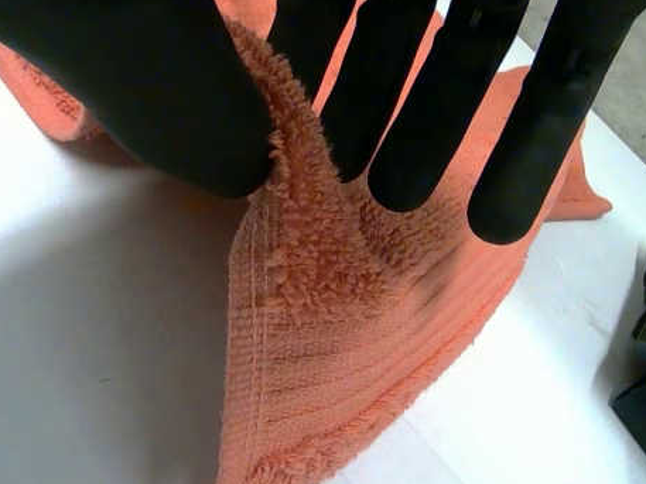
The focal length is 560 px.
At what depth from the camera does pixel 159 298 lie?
16.2cm

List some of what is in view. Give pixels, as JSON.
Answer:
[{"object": "orange towel", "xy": [307, 357]}]

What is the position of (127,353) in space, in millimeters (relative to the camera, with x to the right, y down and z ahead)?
(-51, 29, 148)

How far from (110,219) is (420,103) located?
0.10 meters

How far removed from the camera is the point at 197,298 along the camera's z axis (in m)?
0.17

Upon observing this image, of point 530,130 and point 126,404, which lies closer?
point 530,130

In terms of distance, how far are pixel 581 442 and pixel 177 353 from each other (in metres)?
0.18

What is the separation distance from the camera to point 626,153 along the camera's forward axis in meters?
0.59

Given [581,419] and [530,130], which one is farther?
[581,419]

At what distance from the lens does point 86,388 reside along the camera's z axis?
138mm

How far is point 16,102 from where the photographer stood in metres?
0.18

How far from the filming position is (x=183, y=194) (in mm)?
188

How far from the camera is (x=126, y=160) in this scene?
0.607ft

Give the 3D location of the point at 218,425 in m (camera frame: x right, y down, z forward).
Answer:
(-0.028, 0.049, 0.151)

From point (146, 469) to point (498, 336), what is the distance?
6.47 inches

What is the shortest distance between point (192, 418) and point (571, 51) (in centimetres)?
12.7

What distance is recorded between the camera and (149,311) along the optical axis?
0.16 m

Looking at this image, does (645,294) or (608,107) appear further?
(608,107)
